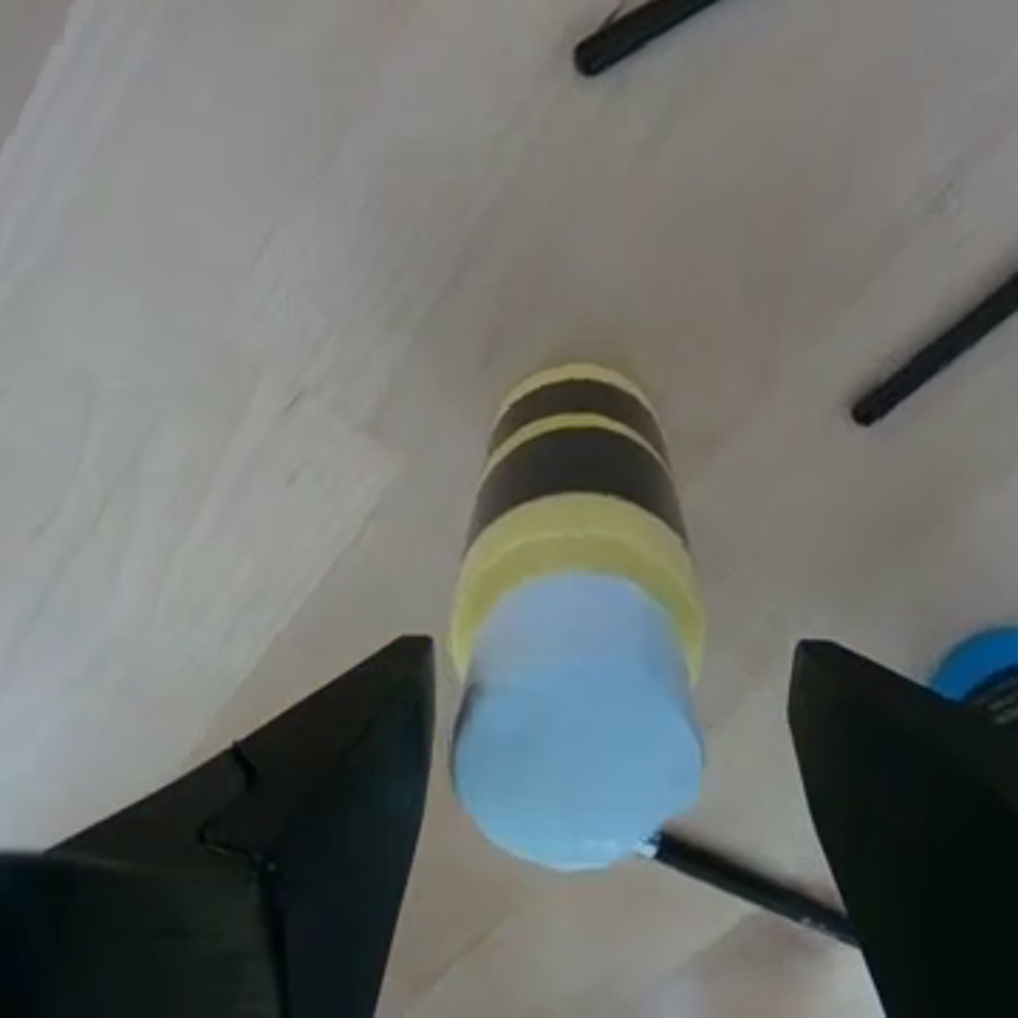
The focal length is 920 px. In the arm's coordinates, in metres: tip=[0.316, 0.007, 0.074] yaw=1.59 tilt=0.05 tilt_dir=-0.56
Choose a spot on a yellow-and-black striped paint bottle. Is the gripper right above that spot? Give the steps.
Yellow-and-black striped paint bottle: at (575, 606)
Spot straight below the gripper: (610, 677)
Error right in the image ≈ -0.005 m
Error up in the image ≈ 0.011 m
Image right, in the arm's axes = (cos(yaw), sin(yaw)) = (cos(1.59), sin(1.59)) = (-0.019, 1.000)
Image up, in the arm's axes = (-sin(yaw), cos(yaw)) = (-1.000, -0.019)
Move = error right × image right + error up × image up = -0.005 × (-0.019, 1.000) + 0.011 × (-1.000, -0.019) = (-0.011, -0.005) m
Target = tip + move = (0.316, 0.007) + (-0.011, -0.005) = (0.305, 0.002) m
Length of the move = √((-0.011)² + (-0.005)²) = 0.012 m
Lined up (within 0.02 m)? 0.012 < 0.02, so yes
